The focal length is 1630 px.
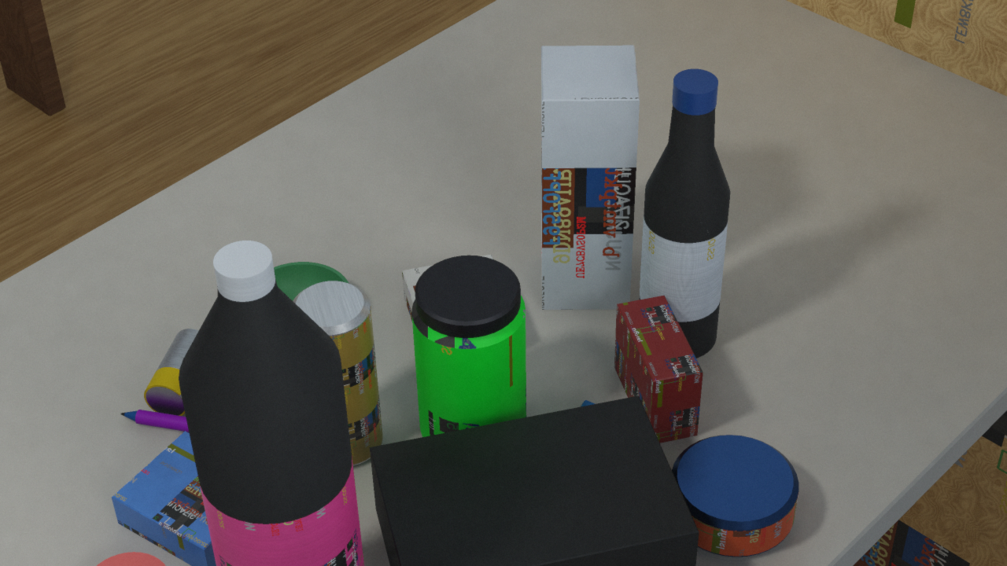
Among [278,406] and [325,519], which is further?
[325,519]

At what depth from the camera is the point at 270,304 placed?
84.5 centimetres

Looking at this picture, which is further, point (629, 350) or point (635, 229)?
point (635, 229)

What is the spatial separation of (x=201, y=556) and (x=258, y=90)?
1.88 metres

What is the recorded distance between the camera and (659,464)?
3.472 ft

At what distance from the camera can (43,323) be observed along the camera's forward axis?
1.26 m

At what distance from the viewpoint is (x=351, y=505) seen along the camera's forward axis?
94.6 centimetres

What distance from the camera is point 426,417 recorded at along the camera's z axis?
3.720 feet

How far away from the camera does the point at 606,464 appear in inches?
41.69

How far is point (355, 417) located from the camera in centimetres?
111.2

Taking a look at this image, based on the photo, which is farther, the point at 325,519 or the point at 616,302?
the point at 616,302

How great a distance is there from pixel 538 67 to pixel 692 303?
41.2 cm

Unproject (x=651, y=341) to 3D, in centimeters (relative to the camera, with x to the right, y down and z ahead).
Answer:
(10.4, 4.1, 114.4)

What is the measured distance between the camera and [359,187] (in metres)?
1.39

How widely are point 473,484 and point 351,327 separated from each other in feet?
0.42

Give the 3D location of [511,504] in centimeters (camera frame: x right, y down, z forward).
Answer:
(0.5, 14.0, 103.5)

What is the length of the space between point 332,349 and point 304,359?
3.0 cm

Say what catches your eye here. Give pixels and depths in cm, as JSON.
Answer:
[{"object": "can", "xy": [738, 494], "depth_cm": 107.6}, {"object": "box", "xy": [588, 174], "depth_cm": 117.8}]
